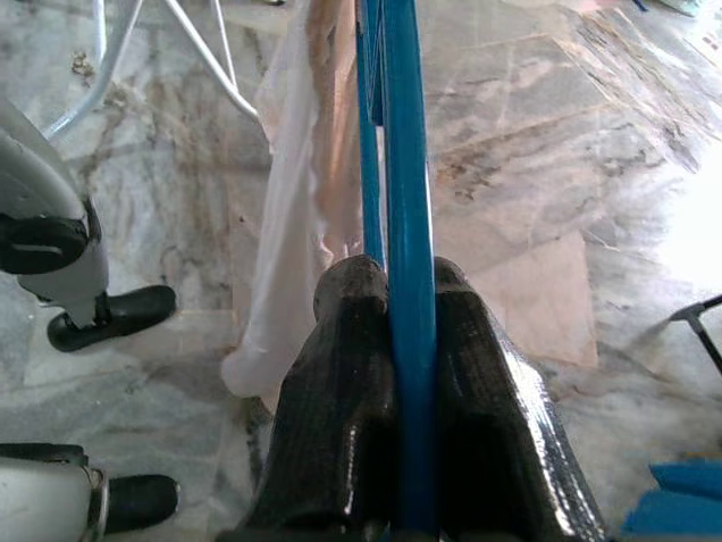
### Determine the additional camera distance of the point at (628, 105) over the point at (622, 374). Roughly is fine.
Approx. 42 cm.

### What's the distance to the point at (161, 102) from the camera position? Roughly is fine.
Approx. 99 cm.

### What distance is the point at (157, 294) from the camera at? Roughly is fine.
Approx. 78 cm.

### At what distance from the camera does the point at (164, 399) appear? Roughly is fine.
Approx. 74 cm.

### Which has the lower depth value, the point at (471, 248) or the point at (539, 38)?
The point at (471, 248).

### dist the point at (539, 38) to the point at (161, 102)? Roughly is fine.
Approx. 115 cm.

